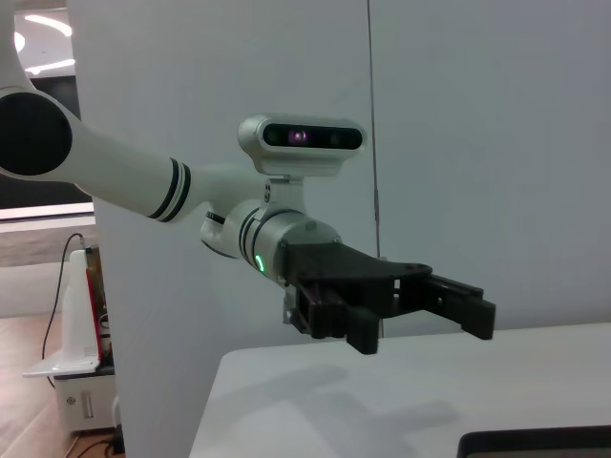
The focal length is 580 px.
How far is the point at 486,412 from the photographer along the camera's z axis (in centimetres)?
53.7

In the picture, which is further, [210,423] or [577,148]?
[577,148]

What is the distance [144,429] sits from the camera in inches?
31.42

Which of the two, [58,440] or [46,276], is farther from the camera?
[46,276]

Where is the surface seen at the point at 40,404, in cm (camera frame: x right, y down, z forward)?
(-109.7, 70.4, 236.2)

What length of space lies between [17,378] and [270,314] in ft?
7.609

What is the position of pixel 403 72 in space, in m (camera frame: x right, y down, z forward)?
(0.113, -0.194, 0.714)

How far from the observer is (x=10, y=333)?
10.691ft

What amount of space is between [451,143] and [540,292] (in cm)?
22.6

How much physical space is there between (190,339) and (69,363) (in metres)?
1.670

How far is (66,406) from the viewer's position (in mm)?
2132

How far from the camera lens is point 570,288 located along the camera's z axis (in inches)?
29.61

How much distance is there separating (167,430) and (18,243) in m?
4.777

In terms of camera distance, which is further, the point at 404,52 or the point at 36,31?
the point at 36,31

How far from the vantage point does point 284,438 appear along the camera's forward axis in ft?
1.681

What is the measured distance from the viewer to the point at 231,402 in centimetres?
58.4

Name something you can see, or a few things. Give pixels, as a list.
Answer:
- case [535,444]

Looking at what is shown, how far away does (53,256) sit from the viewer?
4.841 m
